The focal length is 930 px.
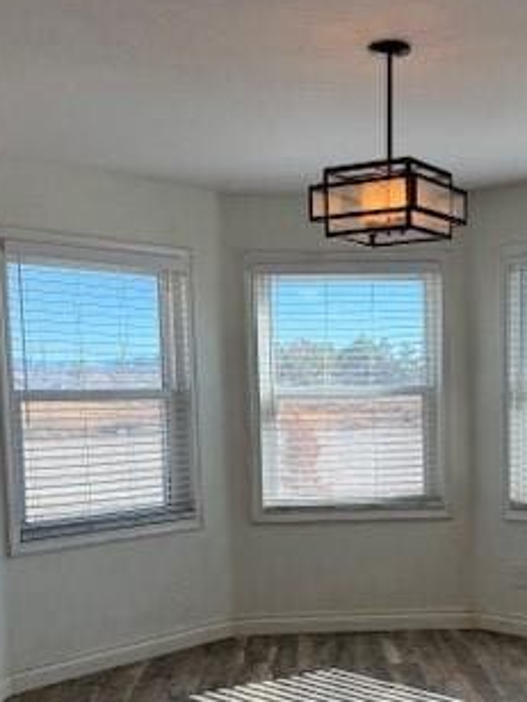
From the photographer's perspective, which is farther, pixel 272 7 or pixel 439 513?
pixel 439 513

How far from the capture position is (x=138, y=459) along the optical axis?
5071mm

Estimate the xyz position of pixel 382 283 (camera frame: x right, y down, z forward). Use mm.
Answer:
(694, -381, 5482)

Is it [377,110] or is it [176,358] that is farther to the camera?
[176,358]

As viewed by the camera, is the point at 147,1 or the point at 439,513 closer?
the point at 147,1

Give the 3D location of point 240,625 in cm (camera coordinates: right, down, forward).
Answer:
(-14, 162, 538)

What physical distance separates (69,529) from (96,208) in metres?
1.64

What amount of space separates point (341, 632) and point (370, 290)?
2.02 metres

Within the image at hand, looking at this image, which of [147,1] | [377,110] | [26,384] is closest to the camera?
[147,1]

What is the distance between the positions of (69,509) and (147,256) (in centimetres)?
140

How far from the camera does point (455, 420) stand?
542 centimetres

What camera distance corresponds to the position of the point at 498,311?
5.29 metres

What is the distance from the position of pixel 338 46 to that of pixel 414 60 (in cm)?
29

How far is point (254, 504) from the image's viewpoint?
5410 millimetres

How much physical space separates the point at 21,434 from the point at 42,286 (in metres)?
0.74

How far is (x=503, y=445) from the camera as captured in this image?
5262mm

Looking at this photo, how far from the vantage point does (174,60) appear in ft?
11.0

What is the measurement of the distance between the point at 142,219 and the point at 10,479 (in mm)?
1535

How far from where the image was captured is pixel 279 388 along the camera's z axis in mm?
5457

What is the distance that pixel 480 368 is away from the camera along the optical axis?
538 centimetres

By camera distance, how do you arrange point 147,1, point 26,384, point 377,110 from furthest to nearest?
point 26,384 > point 377,110 > point 147,1

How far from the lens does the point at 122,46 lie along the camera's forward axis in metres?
3.24

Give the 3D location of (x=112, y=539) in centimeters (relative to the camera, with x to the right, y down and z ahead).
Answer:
(-79, 99, 489)
